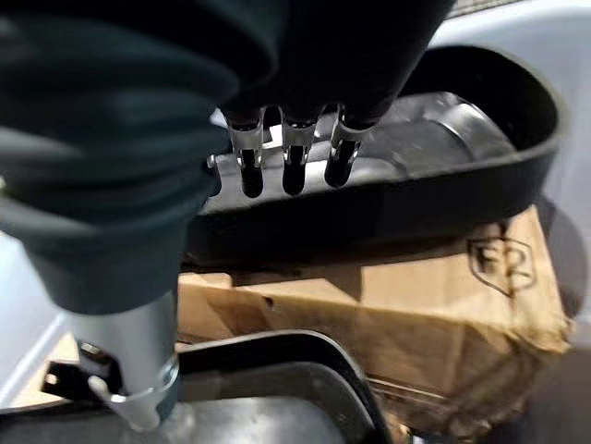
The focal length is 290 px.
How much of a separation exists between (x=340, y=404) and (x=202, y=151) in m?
0.15

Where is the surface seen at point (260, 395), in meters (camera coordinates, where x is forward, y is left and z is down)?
(0.168, 0.012, 0.091)

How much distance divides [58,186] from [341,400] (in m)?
0.16

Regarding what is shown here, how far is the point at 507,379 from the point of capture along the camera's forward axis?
0.502 ft

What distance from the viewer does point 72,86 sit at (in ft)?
0.14

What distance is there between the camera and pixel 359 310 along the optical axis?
15.9cm

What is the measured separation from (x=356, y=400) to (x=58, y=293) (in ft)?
0.49

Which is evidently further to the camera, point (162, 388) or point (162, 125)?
point (162, 388)

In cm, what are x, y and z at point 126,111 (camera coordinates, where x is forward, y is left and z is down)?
(4.5, 2.4, -1.9)

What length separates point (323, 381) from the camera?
164 mm

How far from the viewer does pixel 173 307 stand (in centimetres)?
7.5

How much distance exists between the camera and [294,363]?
0.567 feet

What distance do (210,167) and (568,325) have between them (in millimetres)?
161

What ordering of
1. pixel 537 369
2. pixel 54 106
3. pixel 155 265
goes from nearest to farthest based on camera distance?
1. pixel 54 106
2. pixel 155 265
3. pixel 537 369

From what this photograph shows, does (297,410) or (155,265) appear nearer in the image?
(155,265)

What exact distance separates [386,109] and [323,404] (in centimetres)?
14.6

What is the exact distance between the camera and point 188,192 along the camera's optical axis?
0.06 m

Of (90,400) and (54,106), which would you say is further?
(90,400)

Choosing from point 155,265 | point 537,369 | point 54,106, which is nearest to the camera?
point 54,106

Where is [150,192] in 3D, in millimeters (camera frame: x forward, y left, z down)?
(55, 24, -8)

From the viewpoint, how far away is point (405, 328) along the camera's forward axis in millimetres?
156

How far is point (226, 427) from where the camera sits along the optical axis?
161 mm
